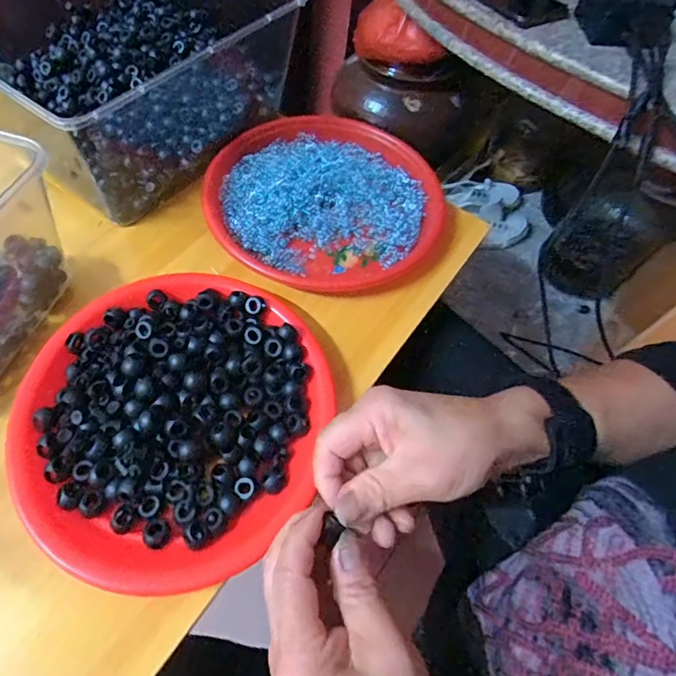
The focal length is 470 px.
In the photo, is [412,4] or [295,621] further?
[412,4]

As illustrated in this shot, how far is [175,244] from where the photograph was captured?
44.9 cm

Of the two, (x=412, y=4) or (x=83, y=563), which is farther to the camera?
(x=412, y=4)

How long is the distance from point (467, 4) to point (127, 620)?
73.0 cm

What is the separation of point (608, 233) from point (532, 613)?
32.86 inches

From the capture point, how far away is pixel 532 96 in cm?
58.3

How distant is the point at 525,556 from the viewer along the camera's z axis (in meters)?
0.275

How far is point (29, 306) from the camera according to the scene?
0.352 meters

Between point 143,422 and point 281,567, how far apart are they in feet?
0.466

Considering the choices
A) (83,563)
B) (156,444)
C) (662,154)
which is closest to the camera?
(83,563)

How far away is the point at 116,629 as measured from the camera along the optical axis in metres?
0.304

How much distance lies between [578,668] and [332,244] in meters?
0.347

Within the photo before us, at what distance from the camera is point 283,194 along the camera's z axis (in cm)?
46.2

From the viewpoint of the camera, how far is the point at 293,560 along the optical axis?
0.834 feet

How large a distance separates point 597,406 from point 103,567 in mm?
324

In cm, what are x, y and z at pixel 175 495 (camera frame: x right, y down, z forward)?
(-11.3, 10.5, 32.7)

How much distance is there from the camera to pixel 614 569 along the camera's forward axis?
230mm

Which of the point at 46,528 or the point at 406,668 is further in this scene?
the point at 46,528

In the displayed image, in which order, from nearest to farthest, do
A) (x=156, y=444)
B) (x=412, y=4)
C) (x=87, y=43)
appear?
(x=156, y=444), (x=87, y=43), (x=412, y=4)

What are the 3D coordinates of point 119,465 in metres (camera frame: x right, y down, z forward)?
(-0.154, 0.087, 0.325)

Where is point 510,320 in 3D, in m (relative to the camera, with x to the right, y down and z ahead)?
(0.328, -0.044, 0.967)

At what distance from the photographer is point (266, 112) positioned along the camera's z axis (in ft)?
1.680

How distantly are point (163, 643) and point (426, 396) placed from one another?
221 mm
